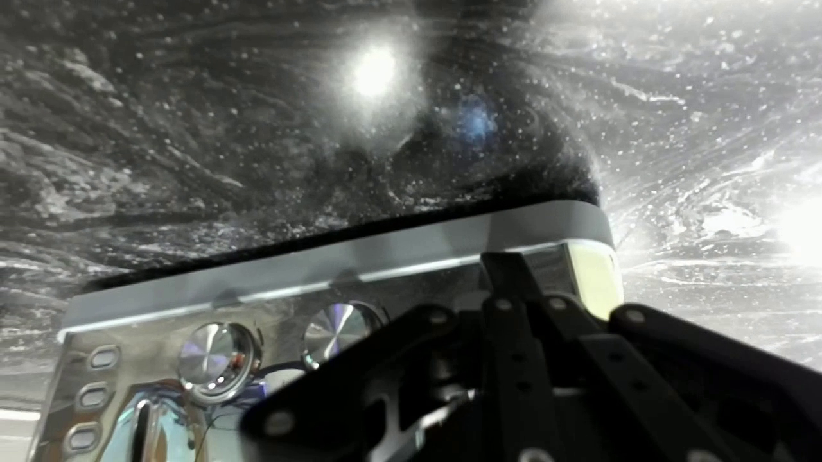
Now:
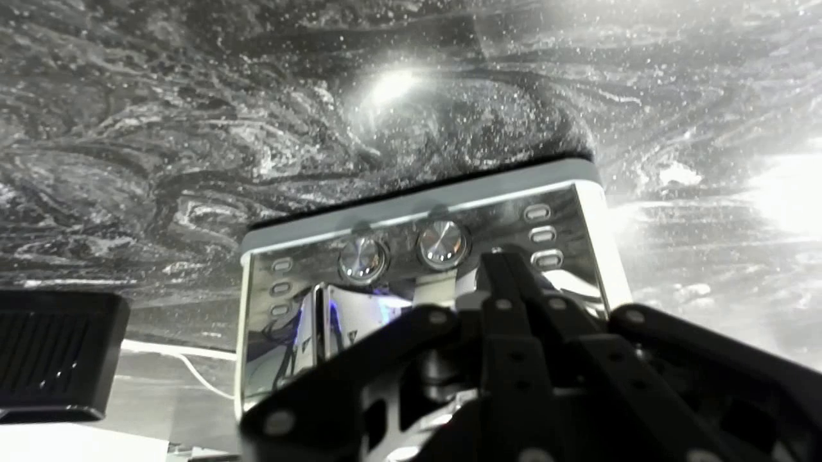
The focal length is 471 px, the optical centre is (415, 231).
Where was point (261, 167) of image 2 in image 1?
[46, 203]
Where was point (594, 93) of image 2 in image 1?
[602, 85]
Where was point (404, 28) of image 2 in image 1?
out of view
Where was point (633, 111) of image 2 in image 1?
[671, 121]
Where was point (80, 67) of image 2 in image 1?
out of view
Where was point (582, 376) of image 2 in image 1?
on the gripper
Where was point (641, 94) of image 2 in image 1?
[688, 89]
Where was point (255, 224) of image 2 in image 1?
[89, 284]
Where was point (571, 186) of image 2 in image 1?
[563, 246]
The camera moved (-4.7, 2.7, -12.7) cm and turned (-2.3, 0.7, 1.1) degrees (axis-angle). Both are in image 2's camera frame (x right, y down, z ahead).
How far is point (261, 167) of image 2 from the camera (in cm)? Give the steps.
Match in image 1: (46, 203)
Lens distortion: small
Without the rotation = (46, 203) rotated by (2.3, -0.7, -1.1) degrees = (35, 191)
Shift in x = 35 − 261 = -226 px
Pixels from centre = 35 − 415 = -380 px
Depth = (focal length × move right − pixels from centre × move ahead) / shift = (471 × (-4.7) − (-380) × (-12.7)) / (-226) = (-2213.7 − 4826) / (-226) = -7039.7 / (-226) = 31.1 cm
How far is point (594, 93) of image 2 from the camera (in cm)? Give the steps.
Match in image 1: (602, 85)
Lens distortion: small
Without the rotation = (602, 85) rotated by (2.3, -0.7, -1.1) degrees = (595, 61)
Shift in y = 61 − 93 = -32 px
Pixels from centre = 61 − 231 = -170 px
Depth = (focal length × move down − pixels from centre × move ahead) / shift = (471 × 2.7 − (-170) × (-12.7)) / (-32) = (1271.7 − 2159) / (-32) = -887.3 / (-32) = 27.7 cm
